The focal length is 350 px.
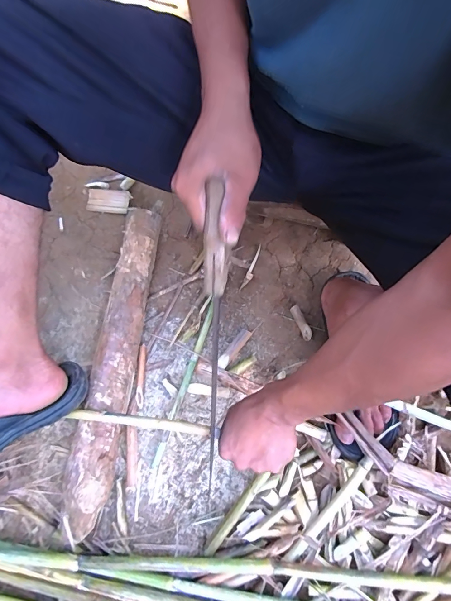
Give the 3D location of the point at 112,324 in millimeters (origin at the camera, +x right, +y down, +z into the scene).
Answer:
(-175, 37, 546)

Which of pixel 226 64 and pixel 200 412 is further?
pixel 200 412

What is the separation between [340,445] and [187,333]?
0.288 meters

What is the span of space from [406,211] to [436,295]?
0.139 meters

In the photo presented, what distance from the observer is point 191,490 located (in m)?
0.518

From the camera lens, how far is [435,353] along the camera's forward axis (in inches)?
9.21

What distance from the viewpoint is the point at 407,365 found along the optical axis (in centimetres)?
25.4

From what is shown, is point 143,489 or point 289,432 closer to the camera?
point 289,432

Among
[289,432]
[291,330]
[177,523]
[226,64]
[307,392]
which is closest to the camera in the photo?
[226,64]

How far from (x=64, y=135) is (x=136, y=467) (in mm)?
458

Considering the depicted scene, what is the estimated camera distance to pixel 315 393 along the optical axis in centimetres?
33.8

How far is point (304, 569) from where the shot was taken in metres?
0.452

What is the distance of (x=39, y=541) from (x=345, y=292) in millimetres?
568

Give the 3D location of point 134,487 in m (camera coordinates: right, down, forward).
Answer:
(-0.134, 0.275, 0.519)

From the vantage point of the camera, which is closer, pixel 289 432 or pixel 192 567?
pixel 289 432

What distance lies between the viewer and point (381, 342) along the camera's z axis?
0.266 meters

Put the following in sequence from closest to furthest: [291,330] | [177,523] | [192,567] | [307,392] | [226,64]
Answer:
[226,64] → [307,392] → [192,567] → [177,523] → [291,330]

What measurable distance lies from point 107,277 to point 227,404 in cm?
30.8

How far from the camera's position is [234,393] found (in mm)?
563

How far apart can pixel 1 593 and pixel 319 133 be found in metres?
0.685

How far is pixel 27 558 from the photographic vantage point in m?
0.455

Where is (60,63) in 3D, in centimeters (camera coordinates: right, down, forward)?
(-17.3, -24.8, 37.0)

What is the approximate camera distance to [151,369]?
0.575 meters
